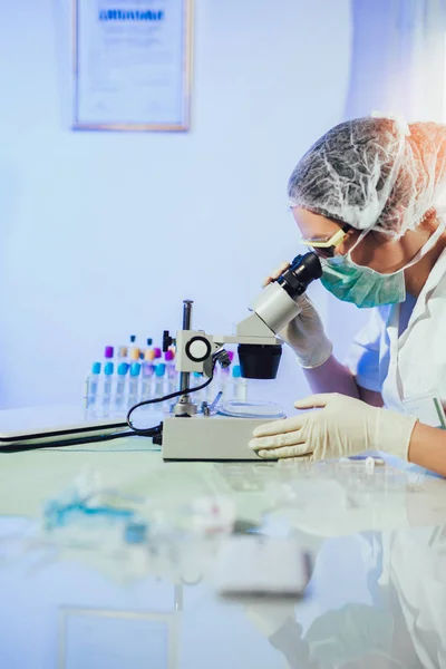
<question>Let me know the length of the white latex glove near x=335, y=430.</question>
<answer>0.7 feet</answer>
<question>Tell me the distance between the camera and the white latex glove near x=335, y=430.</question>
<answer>3.8 feet</answer>
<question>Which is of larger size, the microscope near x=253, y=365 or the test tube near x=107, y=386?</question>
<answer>The microscope</answer>
